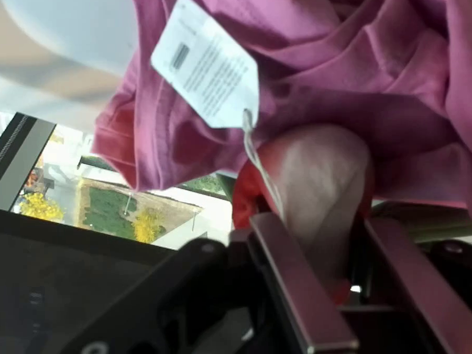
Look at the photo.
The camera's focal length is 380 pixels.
Say the depth of the white printed tag at (211, 66).
Somewhere near 14.3 centimetres.
How much distance separates the camera from the crumpled pink cloth at (400, 55)?
About 12.7 centimetres from the camera.
How far does the white printed tag at (211, 66) sit from the crumpled pink cloth at (400, 55)?
I get 6.5 centimetres.
